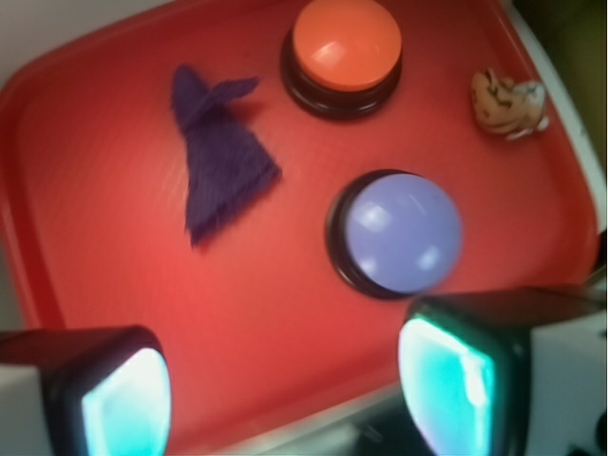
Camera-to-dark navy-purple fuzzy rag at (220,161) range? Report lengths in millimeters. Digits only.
208

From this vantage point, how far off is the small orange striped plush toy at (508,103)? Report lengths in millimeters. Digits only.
202

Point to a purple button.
(403,233)

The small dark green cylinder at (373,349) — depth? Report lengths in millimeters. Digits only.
Not in view

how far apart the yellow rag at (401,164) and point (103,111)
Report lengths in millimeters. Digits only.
Not in this picture

